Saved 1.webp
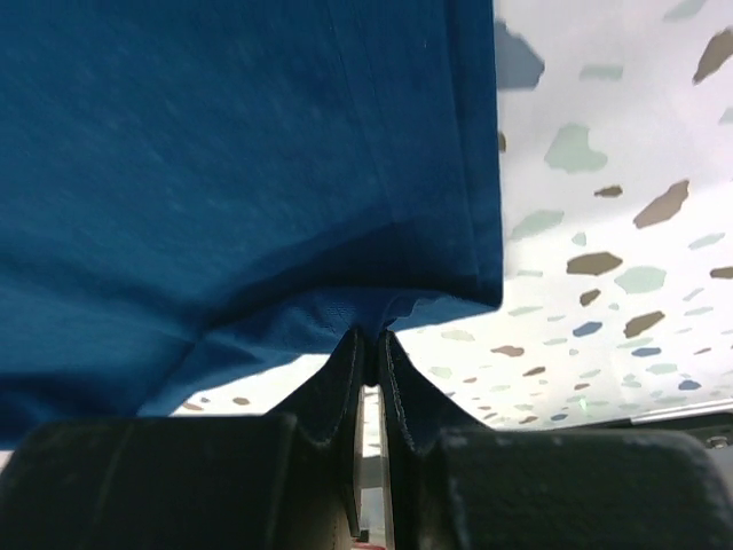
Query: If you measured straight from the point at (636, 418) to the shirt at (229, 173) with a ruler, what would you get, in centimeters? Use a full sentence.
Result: Going straight from the point at (636, 418) to the shirt at (229, 173) covers 35.0 cm.
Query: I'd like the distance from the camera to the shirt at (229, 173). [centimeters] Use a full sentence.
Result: The camera is separated from the shirt at (229, 173) by 13.4 cm.
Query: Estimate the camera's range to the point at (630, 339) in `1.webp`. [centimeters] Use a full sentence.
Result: The point at (630, 339) in `1.webp` appears at a camera distance of 23.3 cm.
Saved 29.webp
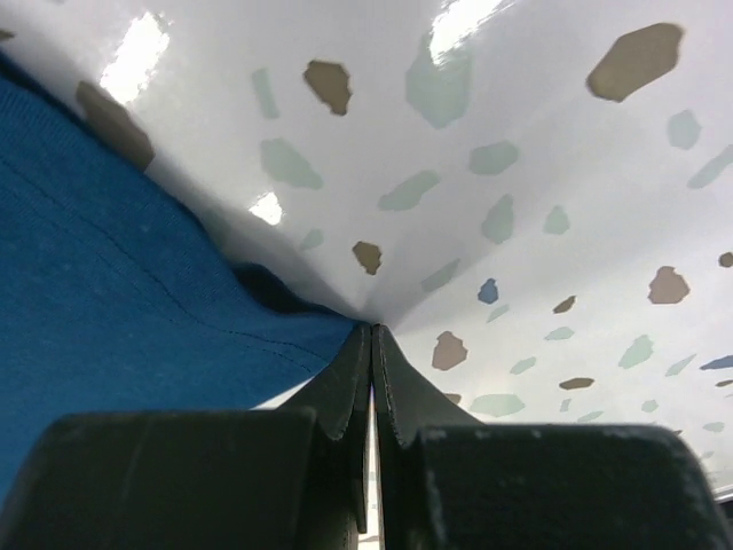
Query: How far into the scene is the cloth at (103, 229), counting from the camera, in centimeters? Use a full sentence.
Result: Looking through the camera, the cloth at (103, 229) is about 11.1 cm away.
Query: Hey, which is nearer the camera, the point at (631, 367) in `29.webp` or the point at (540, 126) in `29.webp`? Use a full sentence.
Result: From the camera's viewpoint, the closer of the point at (631, 367) in `29.webp` and the point at (540, 126) in `29.webp` is the point at (540, 126) in `29.webp`.
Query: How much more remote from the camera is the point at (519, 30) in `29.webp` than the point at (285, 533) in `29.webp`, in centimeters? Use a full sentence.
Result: Depth-wise, the point at (519, 30) in `29.webp` exceeds the point at (285, 533) in `29.webp` by 5.9 cm.
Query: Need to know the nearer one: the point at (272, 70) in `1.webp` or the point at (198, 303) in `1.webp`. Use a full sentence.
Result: Between the point at (272, 70) in `1.webp` and the point at (198, 303) in `1.webp`, the one that comes first in depth is the point at (272, 70) in `1.webp`.
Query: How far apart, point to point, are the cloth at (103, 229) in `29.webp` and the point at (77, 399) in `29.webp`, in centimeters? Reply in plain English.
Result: Straight-line distance, the cloth at (103, 229) in `29.webp` to the point at (77, 399) in `29.webp`: 8.9 cm.
